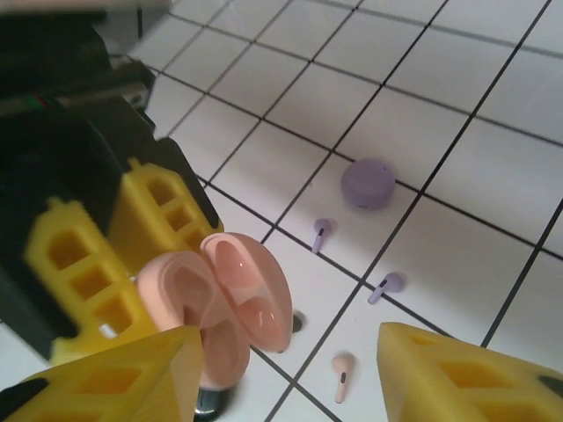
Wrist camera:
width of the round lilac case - 0.048 meters
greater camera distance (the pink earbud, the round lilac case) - the round lilac case
